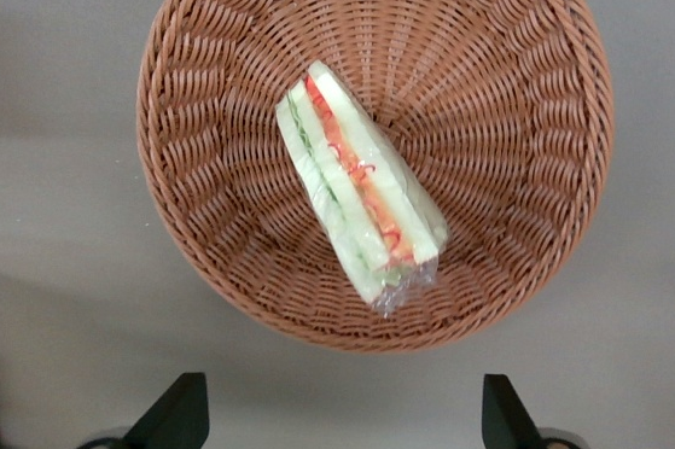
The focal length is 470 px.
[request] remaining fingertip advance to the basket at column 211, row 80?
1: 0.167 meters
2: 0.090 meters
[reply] 1
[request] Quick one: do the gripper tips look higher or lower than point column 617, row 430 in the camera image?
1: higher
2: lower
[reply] 1
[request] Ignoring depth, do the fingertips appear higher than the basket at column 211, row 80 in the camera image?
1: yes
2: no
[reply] 2
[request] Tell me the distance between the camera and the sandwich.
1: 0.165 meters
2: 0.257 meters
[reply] 2
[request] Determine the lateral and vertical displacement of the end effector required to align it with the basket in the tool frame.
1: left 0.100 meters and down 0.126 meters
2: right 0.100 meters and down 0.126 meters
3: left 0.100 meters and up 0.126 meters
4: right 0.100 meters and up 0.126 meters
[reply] 3
